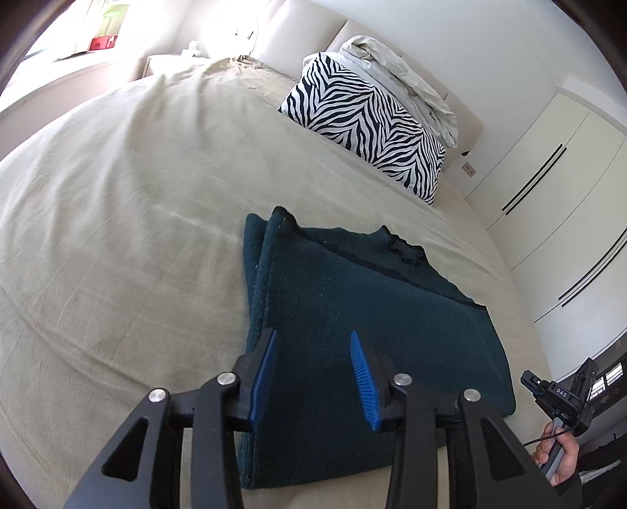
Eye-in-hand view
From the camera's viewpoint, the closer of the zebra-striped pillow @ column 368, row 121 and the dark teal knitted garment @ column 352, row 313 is the dark teal knitted garment.
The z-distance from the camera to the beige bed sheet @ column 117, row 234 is 15.3 cm.
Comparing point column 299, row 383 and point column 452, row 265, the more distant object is point column 452, row 265.
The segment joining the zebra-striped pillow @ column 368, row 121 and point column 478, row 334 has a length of 65.1 cm.
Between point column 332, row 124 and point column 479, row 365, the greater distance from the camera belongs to point column 332, row 124.
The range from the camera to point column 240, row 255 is 21.8 cm.
